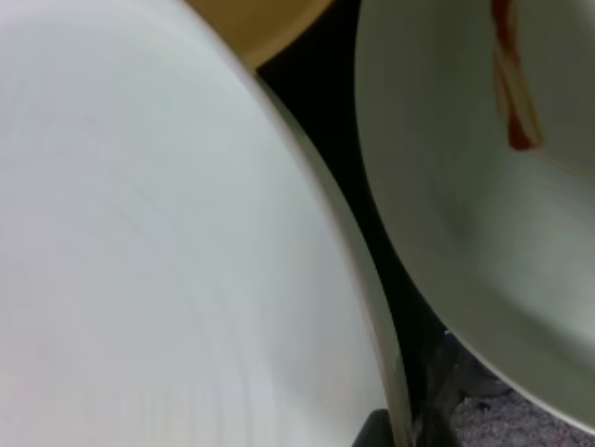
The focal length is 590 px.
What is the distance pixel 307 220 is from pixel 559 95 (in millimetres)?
92

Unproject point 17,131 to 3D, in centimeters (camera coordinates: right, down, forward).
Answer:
(-5.9, -2.0, 13.9)

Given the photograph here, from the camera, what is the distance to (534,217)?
15.8 cm

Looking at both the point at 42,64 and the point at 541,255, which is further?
the point at 541,255

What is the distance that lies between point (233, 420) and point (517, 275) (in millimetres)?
90

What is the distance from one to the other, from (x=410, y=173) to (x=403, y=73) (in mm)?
29

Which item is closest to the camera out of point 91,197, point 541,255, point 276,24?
point 91,197

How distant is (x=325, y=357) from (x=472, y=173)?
0.087 meters

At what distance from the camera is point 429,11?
0.165m

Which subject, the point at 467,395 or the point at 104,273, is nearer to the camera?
the point at 104,273

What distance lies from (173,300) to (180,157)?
0.094 ft

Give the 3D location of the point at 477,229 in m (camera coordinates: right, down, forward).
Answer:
(0.053, 0.002, 0.166)

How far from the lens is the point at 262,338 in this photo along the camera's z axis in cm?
11.1

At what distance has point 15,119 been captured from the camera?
13.9 cm

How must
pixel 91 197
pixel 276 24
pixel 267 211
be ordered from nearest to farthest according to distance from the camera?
pixel 267 211
pixel 91 197
pixel 276 24

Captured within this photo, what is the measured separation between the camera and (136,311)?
0.128 meters

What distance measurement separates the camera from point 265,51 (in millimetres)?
191

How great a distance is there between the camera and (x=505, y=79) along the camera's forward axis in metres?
0.160

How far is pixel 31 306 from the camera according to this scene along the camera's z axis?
0.145 meters

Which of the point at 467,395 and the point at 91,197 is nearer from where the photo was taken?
the point at 91,197

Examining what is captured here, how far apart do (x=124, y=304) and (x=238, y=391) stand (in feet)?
0.106

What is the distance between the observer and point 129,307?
13.0 cm

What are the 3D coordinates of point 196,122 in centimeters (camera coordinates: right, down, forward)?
(-1.8, -1.8, 11.3)
